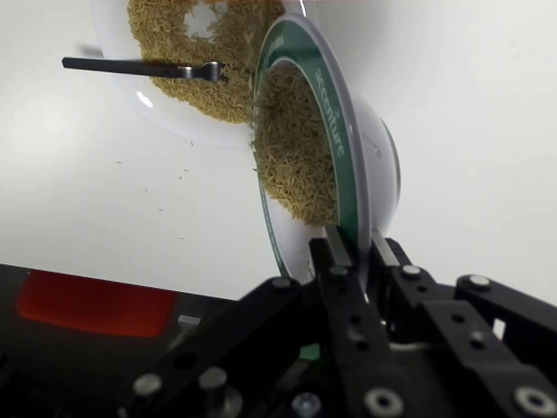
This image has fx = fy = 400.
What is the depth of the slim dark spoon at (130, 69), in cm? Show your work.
Physical size ≈ 15.8 cm
Opposite edges: (63, 67), (221, 72)
Size in the image = √((221 − 63)² + (72 − 67)²) = 158 px
Distance = focal length × physical size ÷ size in the image = 400 × 15.8 ÷ 158 = 40.0 cm
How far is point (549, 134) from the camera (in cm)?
37.2
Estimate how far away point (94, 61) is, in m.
0.40
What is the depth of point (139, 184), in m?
0.58
